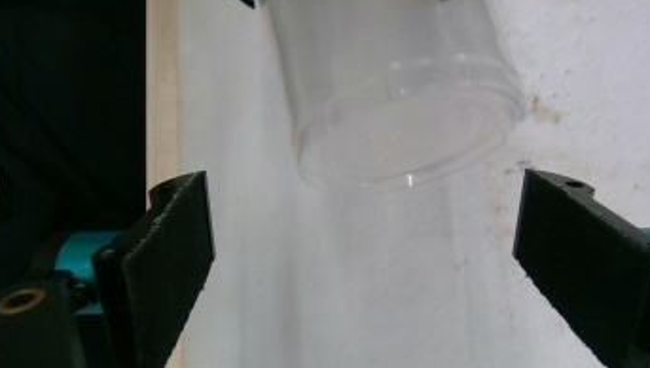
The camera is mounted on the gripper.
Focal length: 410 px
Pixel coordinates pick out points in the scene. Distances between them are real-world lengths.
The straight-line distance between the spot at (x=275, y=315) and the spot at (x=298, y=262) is 0.9 inches.
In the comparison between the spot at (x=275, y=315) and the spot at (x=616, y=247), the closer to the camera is the spot at (x=616, y=247).
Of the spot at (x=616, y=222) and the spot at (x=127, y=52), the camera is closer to the spot at (x=616, y=222).
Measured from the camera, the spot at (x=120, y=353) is 2.7 inches away.
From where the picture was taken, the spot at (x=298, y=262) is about 7.0 inches away.
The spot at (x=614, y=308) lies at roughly 2.9 inches from the camera.
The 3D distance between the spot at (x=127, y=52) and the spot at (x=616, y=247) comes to 13.0 inches.
